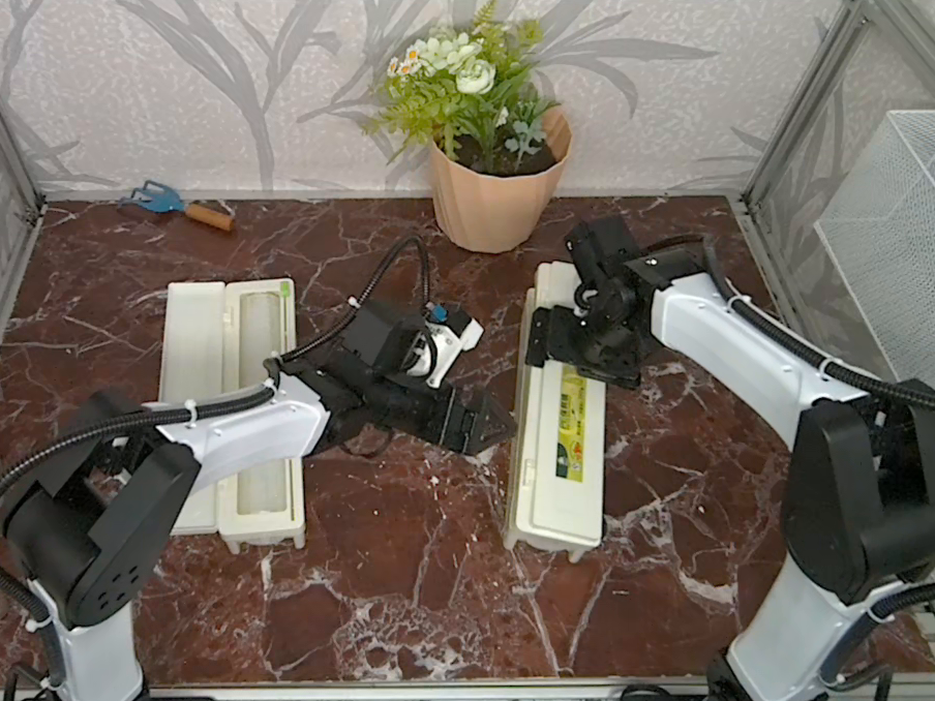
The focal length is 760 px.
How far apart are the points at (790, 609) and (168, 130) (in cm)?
98.2
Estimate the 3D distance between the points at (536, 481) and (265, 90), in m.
0.66
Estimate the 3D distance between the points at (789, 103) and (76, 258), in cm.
109.4
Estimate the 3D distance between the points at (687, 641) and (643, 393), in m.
0.30
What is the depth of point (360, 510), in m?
0.91
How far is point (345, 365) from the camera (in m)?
0.73
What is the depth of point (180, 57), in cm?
107.3
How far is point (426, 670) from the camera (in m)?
0.80
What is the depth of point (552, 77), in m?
1.11
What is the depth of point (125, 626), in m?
0.58
